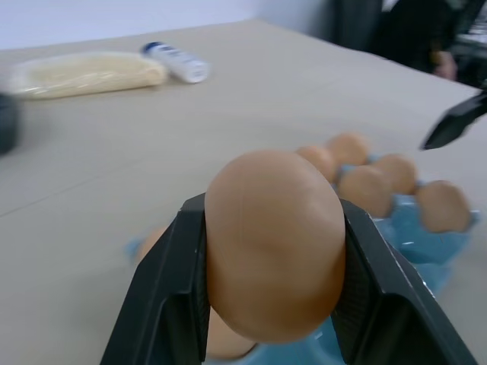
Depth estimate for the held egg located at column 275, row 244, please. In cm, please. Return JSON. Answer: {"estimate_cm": 6.6}
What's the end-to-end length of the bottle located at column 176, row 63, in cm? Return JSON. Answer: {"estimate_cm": 11.2}
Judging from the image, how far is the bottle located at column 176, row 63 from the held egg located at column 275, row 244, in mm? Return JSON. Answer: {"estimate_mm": 427}
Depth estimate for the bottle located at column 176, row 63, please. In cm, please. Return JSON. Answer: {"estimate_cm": 43.4}
